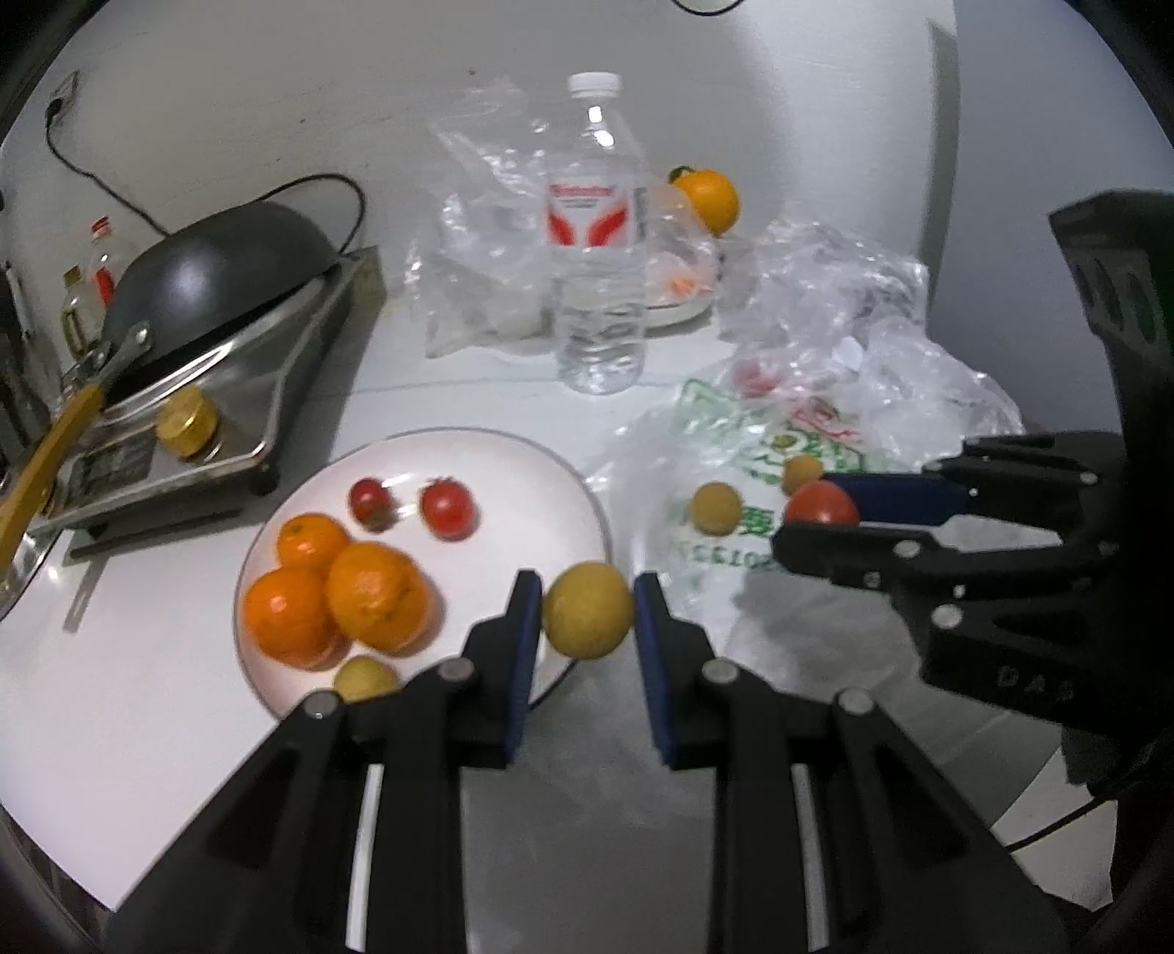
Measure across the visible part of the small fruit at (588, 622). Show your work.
True size ≈ 2.6 cm
Edges: (588, 561), (588, 660)
Size in the image = 660 - 561 = 99 px
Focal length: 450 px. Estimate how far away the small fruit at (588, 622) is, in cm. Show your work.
Distance from the camera = focal length × true size / size in the image = 450 × 2.6 / 99 = 11.8 cm
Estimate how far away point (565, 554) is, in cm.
19.9
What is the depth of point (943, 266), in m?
0.440
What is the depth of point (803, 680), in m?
0.158
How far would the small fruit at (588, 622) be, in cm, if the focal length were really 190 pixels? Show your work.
Distance from the camera = focal length × true size / size in the image = 190 × 2.6 / 99 = 5.0 cm
